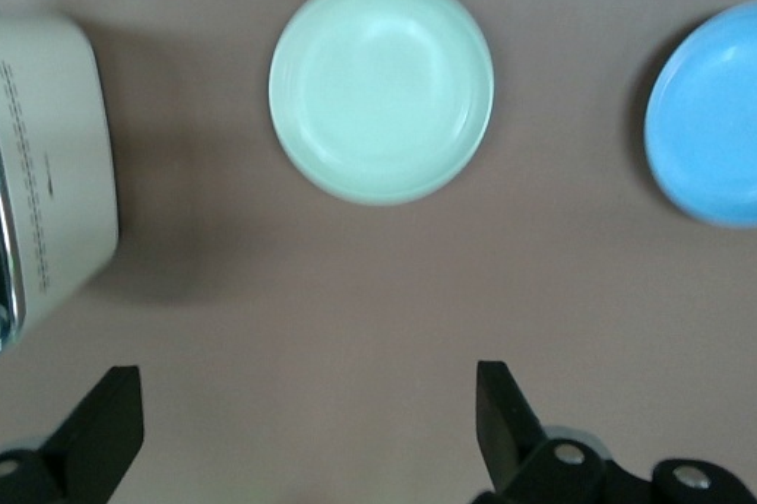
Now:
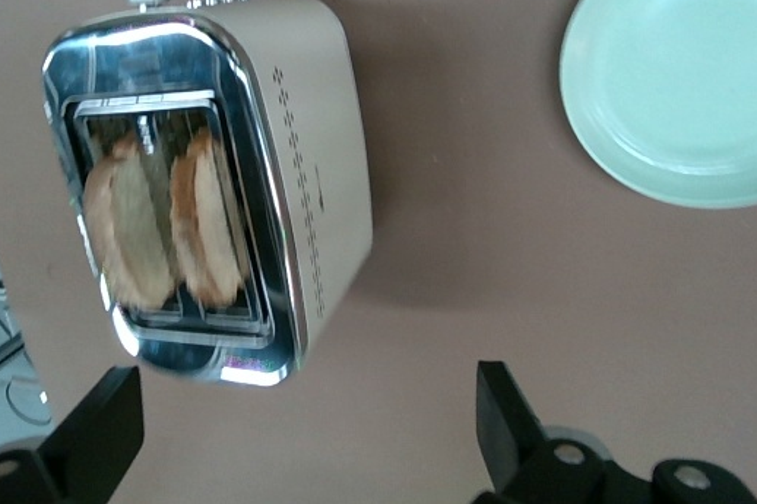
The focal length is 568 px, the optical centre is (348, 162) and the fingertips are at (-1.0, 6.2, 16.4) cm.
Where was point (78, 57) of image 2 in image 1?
out of view
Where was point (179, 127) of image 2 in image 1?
out of view
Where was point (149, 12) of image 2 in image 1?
out of view
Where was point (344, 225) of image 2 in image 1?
[79, 216]
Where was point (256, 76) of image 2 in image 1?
out of view
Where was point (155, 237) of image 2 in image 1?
out of view
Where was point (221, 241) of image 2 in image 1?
out of view
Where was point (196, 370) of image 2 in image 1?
out of view
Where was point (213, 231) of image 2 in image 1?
out of view
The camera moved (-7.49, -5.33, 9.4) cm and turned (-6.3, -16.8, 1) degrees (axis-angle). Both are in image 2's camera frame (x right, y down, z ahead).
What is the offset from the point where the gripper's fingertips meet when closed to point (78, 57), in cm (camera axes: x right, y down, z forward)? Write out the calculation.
Same point in image 1: out of view, so can't triangulate
Estimated depth ≈ 33.0 cm
Right of the camera = (x − centre x) × depth ÷ focal length = (78 − 348) × 33.0 ÷ 568 = -15.7 cm
Down from the camera = (y − centre y) × depth ÷ focal length = (57 − 162) × 33.0 ÷ 568 = -6.1 cm
Offset = (right, down, depth) − fingertips = (-15.7, -6.1, 33.0) − (-1.0, 6.2, 16.4) = (-14.7, -12.3, 16.6) cm
Between the fingers? no
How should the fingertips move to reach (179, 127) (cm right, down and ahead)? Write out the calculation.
Same point in image 1: out of view, so can't triangulate
Estimated depth ≈ 32.8 cm
Right of the camera = (x − centre x) × depth ÷ focal length = (179 − 348) × 32.8 ÷ 568 = -9.8 cm
Down from the camera = (y − centre y) × depth ÷ focal length = (127 − 162) × 32.8 ÷ 568 = -2.0 cm
Offset = (right, down, depth) − fingertips = (-9.8, -2.0, 32.8) − (-1.0, 6.2, 16.4) = (-8.8, -8.2, 16.4) cm
Between the fingers? no
